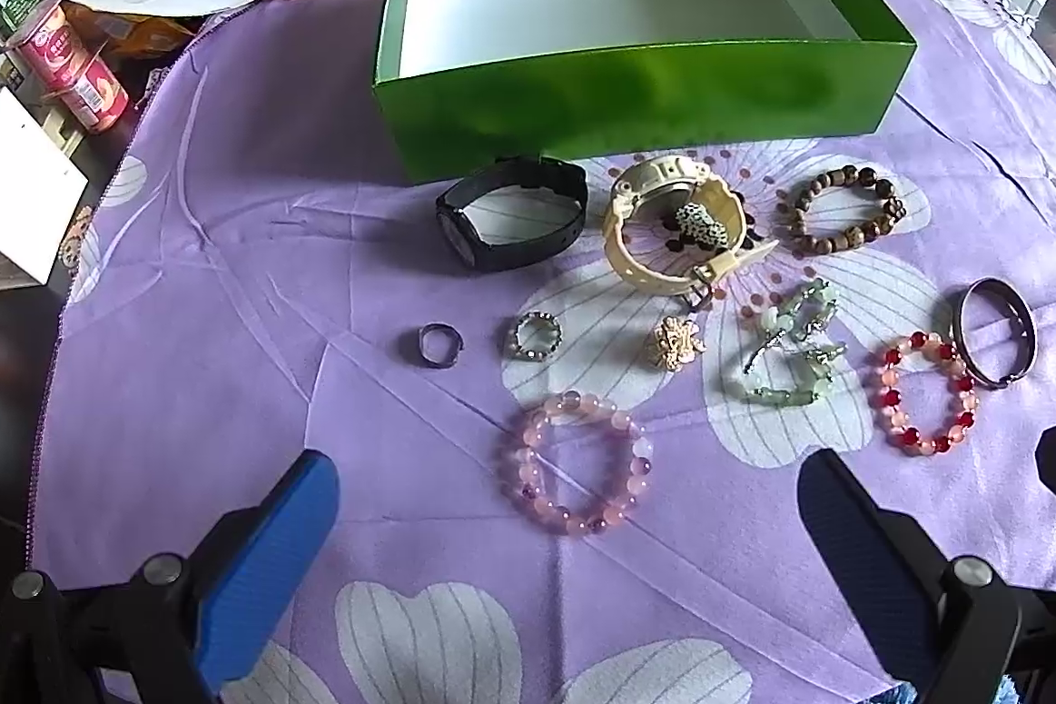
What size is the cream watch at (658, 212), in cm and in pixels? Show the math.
Physical size: about 6.3 cm
Edges: (624, 172), (718, 282)
Size in the image = sqrt((718 - 624)^2 + (282 - 172)^2) = 145 px
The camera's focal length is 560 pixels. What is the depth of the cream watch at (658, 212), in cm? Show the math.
Depth = focal length * physical size / size in the image = 560 * 6.3 / 145 = 24.3 cm
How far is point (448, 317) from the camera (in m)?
0.252
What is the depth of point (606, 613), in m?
0.190
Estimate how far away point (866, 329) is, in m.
0.241
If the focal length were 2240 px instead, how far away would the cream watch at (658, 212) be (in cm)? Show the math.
Depth = focal length * physical size / size in the image = 2240 * 6.3 / 145 = 97.3 cm
